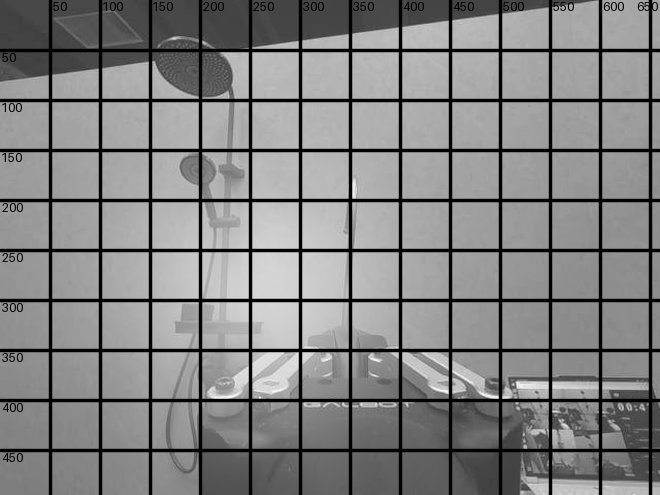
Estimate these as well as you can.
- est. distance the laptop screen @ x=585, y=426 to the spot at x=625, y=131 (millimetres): 952
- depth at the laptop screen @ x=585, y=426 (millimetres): 865
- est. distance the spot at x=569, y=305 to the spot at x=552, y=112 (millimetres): 657
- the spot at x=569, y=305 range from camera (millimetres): 1130
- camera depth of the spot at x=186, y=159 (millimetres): 1159
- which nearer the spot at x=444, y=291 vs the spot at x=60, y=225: spot at x=444, y=291
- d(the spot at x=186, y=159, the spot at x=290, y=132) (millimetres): 398
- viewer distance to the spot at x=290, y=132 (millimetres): 1353
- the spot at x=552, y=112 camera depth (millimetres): 1228
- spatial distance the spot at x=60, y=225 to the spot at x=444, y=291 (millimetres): 1528
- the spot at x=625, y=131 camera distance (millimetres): 1187
